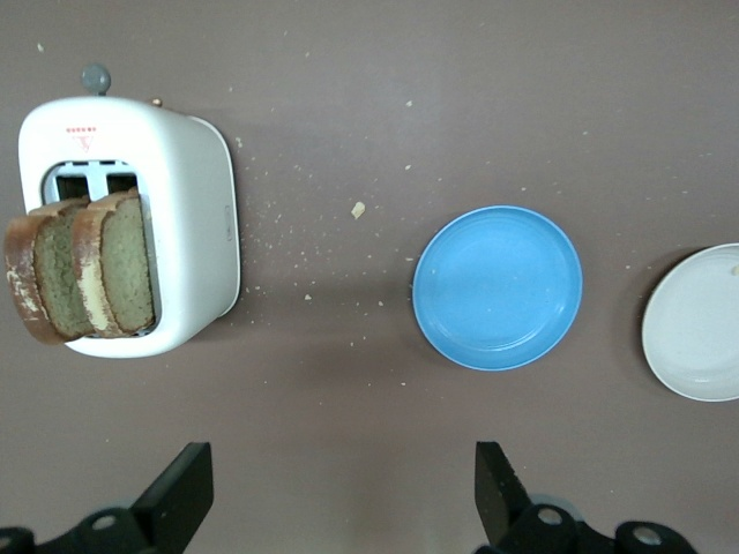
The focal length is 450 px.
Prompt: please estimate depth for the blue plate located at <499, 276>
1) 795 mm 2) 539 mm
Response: 2

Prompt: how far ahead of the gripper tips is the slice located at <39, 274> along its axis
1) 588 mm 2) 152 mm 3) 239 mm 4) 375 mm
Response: 2

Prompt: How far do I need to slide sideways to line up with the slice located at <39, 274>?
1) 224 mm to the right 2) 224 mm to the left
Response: 2

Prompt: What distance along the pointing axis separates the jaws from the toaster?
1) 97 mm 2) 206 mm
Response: 2

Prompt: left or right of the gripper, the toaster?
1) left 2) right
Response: 1

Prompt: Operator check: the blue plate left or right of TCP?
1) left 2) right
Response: 2

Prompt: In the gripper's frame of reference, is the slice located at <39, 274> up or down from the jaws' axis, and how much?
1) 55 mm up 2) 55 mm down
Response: 1

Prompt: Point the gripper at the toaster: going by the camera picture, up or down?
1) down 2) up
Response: 2

